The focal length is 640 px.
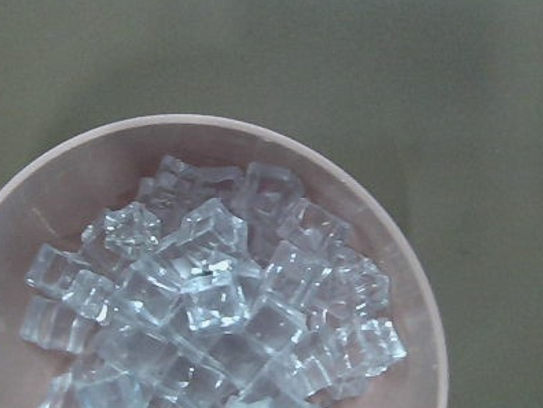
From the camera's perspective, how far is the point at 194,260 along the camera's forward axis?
0.282m

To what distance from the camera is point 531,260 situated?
323 mm

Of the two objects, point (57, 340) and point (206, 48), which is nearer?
point (57, 340)

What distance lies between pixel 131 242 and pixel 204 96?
9.2 cm

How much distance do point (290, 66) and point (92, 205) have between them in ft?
0.398

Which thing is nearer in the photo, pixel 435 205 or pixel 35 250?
pixel 35 250

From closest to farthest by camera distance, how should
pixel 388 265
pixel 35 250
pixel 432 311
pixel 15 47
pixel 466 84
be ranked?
pixel 432 311, pixel 388 265, pixel 35 250, pixel 466 84, pixel 15 47

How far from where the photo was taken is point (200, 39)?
33.2 cm

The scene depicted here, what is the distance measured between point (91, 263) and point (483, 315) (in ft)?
0.649

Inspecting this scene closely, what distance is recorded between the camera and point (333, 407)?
29.5cm

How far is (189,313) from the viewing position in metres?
0.265

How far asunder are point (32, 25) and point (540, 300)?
30.1cm

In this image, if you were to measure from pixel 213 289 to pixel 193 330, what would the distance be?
25 millimetres

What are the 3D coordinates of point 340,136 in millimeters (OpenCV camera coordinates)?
(35, -34, 328)

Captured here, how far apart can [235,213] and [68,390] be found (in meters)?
0.117

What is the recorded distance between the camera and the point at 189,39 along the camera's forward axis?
33.3cm

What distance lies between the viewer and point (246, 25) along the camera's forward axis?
32.9cm

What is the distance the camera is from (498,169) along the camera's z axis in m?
0.322

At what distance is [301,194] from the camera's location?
0.280 meters

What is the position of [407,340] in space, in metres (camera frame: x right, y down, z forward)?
(0.058, 0.058, 0.271)

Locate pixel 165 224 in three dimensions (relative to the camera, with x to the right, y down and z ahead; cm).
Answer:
(-4.8, 0.9, 29.0)

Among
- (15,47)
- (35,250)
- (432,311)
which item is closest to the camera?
(432,311)
